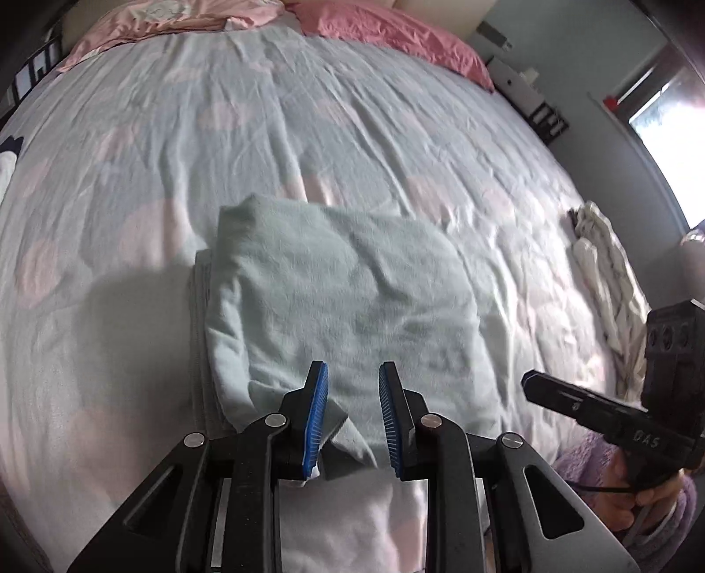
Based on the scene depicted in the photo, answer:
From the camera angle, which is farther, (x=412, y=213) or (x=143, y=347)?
(x=412, y=213)

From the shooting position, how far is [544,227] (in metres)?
0.413

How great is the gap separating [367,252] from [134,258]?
7.98 inches

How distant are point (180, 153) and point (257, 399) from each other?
272 millimetres

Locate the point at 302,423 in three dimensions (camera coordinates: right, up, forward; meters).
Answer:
(-0.016, -0.040, 0.078)

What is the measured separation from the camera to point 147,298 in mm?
170

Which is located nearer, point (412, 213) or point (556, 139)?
point (412, 213)

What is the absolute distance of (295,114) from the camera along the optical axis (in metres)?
0.300

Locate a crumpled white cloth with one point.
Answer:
(603,273)

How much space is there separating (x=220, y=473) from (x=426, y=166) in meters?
0.395

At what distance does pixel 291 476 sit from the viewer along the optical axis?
6.6 centimetres

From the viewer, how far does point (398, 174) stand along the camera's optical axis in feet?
1.027

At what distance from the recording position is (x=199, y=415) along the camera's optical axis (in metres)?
0.157

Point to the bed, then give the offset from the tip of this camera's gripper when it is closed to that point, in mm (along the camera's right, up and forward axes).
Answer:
(396, 131), offset (68, 290, 224)

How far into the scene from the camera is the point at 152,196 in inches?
7.77

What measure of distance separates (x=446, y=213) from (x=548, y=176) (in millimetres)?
580

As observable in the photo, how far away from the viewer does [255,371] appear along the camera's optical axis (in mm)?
141

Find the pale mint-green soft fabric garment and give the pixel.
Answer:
[343, 304]

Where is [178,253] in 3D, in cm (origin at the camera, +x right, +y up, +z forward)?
(-14.6, 3.8, 19.1)

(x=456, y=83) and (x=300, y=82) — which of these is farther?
(x=456, y=83)
